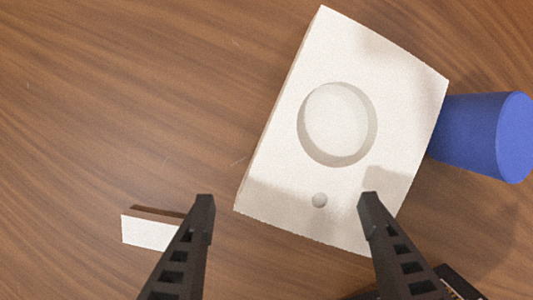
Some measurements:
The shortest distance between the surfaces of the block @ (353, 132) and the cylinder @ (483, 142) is 0.9 centimetres.
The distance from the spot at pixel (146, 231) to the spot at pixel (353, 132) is 14.0 centimetres.
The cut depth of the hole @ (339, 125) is 1.3 centimetres.
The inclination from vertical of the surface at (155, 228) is 90 deg.
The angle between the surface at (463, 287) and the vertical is 0 deg.
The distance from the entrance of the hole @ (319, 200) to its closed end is 0.4 centimetres.
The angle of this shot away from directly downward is 8 deg.
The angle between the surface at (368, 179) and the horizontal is 0 deg.
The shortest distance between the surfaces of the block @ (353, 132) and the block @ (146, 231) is 3.4 centimetres.
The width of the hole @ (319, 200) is 0.9 centimetres.
